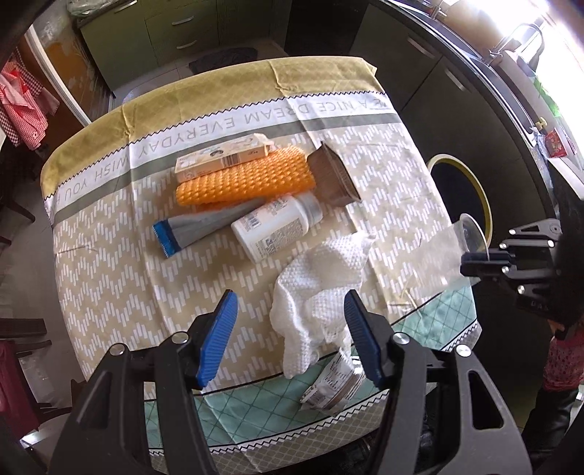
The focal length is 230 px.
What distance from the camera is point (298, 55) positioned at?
3.591 feet

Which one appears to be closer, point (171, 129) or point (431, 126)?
point (171, 129)

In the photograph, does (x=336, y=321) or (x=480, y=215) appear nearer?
(x=336, y=321)

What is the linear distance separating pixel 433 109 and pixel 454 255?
72.1cm

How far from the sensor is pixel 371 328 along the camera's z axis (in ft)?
0.281

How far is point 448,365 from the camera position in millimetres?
62

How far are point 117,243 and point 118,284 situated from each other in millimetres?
51

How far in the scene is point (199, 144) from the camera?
0.847 feet

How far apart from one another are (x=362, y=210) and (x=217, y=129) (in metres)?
0.217

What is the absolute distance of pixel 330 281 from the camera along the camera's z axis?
22.2 cm

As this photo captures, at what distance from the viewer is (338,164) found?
0.695 feet

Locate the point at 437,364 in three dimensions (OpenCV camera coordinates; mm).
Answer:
(58, 49, 64)

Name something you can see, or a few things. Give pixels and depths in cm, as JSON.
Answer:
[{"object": "crumpled white paper towel", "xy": [321, 289], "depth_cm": 22.5}, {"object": "small silver wrapper", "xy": [332, 384], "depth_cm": 19.1}, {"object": "grey tube", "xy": [204, 228], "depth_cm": 22.1}, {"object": "brown plastic tray", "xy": [332, 175], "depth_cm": 20.6}, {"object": "patterned tablecloth", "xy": [109, 278], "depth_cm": 20.7}, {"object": "white pill bottle", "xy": [277, 227], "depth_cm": 20.1}]

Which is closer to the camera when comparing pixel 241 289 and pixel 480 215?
pixel 241 289

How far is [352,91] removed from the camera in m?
0.312

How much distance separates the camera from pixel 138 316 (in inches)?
8.04

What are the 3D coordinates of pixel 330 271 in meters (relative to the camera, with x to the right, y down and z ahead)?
(0.042, 0.032, 0.224)

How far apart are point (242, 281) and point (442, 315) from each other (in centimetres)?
27.4
